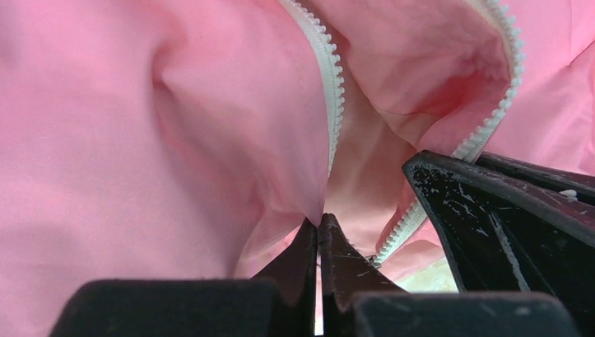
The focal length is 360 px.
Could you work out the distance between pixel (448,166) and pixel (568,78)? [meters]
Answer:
Around 0.138 m.
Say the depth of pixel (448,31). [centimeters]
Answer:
Around 10.8 cm.
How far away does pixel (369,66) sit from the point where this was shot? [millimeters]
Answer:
Around 136 mm.
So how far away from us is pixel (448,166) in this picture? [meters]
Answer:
Around 0.117 m.
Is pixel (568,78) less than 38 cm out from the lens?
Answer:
Yes.
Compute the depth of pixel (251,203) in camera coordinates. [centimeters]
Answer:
Around 13.3 cm.
